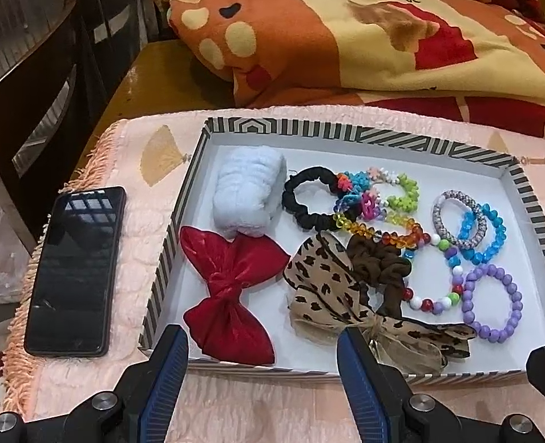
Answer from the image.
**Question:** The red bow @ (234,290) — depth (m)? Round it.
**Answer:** 0.23

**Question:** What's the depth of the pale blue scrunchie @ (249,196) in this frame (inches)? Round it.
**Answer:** 10

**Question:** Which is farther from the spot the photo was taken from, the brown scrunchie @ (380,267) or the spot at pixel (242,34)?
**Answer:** spot at pixel (242,34)

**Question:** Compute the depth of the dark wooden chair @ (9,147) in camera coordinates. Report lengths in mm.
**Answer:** 304

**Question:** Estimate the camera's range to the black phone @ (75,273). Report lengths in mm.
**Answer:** 249

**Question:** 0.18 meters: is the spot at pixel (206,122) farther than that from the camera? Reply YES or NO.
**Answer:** YES

